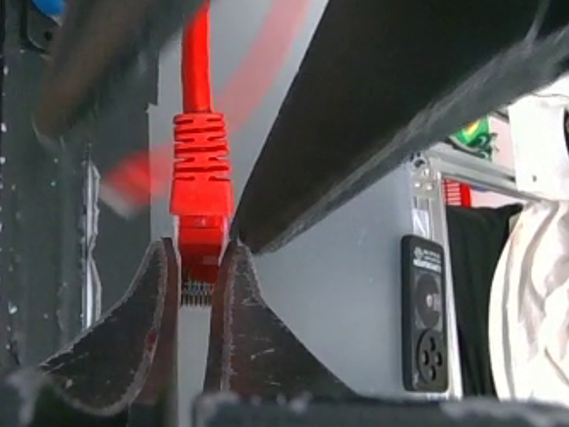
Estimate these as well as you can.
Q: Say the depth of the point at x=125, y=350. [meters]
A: Depth: 0.087 meters.
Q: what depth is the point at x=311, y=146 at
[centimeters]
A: It's 15.5 centimeters away.
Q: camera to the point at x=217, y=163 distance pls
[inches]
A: Roughly 5.5 inches.
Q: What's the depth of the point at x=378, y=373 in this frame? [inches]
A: Roughly 27.0 inches from the viewpoint.
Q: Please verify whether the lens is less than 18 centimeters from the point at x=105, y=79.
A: Yes.
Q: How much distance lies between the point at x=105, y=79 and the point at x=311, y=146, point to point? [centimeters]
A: approx 5.8 centimeters
